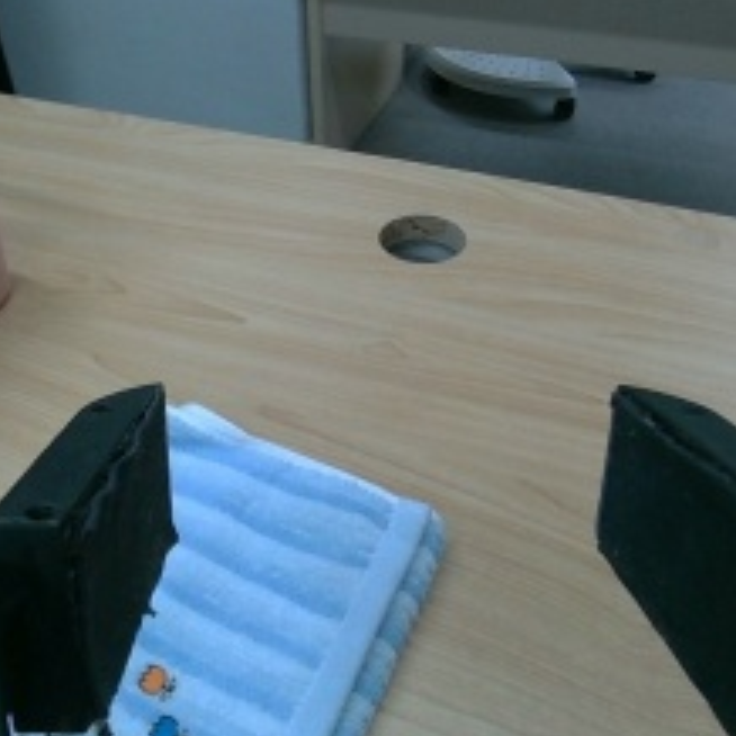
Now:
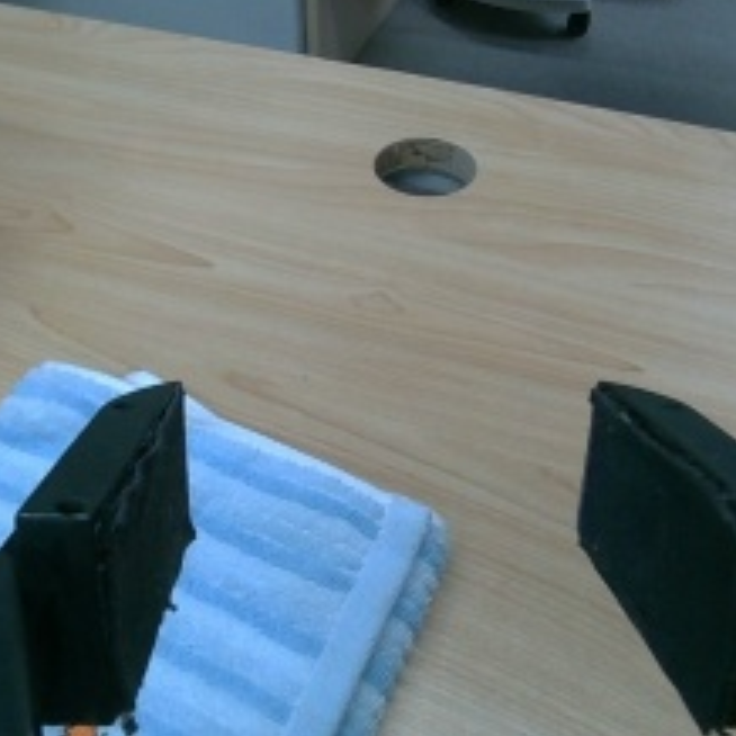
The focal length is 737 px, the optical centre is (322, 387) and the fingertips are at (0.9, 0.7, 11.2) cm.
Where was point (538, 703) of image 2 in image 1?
[521, 660]
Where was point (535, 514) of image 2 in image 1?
[516, 516]
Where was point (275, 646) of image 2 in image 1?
[307, 612]
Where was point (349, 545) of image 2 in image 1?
[366, 533]
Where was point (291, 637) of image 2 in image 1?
[320, 605]
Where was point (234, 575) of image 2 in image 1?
[272, 560]
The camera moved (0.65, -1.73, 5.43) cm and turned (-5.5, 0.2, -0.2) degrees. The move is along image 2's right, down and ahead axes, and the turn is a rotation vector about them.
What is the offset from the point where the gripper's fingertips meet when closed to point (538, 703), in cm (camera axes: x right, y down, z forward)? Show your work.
In image 1: (521, 660)
Lens distortion: small
Without the rotation = (521, 660) rotated by (5.5, -0.2, 0.2) degrees = (512, 583)
Parallax in y = 583 - 703 = -120 px
Pixels from centre = 583 - 387 = 196 px
Depth = (focal length * move down - pixels from centre * move ahead) / parallax = (737 * (-1.73) - 196 * 5.43) / (-120) = (-1275.01 - 1064.28) / (-120) = -2339.29 / (-120) = 19.5 cm
Right of the camera: about 5.8 cm
Down from the camera: about 8.5 cm
From the fingertips = (right, down, depth) - fingertips = (5.8, 8.5, 19.5) - (0.9, 0.7, 11.2) = (4.9, 7.8, 8.3) cm
Between the fingers? no
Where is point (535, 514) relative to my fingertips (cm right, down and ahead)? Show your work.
In image 1: (516, 516)
Lens distortion: small
Without the rotation = (516, 516) rotated by (5.5, -0.2, 0.2) degrees = (511, 445)
Parallax in y = 445 - 514 = -69 px
Pixels from centre = 445 - 387 = 58 px
Depth = (focal length * move down - pixels from centre * move ahead) / parallax = (737 * (-1.73) - 58 * 5.43) / (-69) = (-1275.01 - 314.94) / (-69) = -1589.95 / (-69) = 23.0 cm
Right of the camera = (x - centre x) * depth / focal length = (535 - 322) * 23.0 / 737 = 6.6 cm
Down from the camera = (y - centre y) * depth / focal length = (514 - 387) * 23.0 / 737 = 4.0 cm
From the fingertips = (right, down, depth) - fingertips = (6.6, 4.0, 23.0) - (0.9, 0.7, 11.2) = (5.7, 3.3, 11.8) cm
Between the fingers? no
